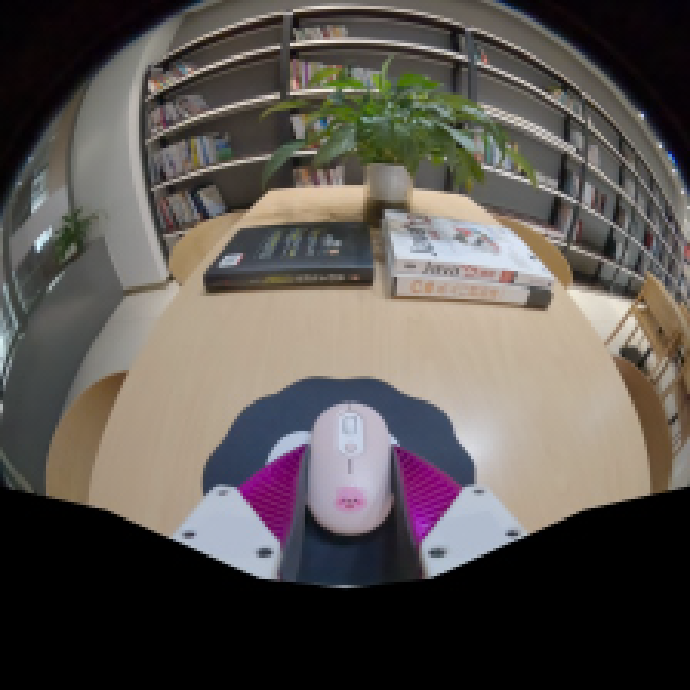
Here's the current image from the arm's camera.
depth check: the surface at (365, 324) vs the surface at (315, 525), which is farther
=> The surface at (365, 324)
Depth to the surface at (133, 355), please. (Unit: m)
=> 1.342m
From where this photo was taken, how far away is the surface at (229, 232) in m?
=> 0.540m
Straight-line distance, the surface at (365, 324) to the surface at (133, 355) in m?
=> 1.740m
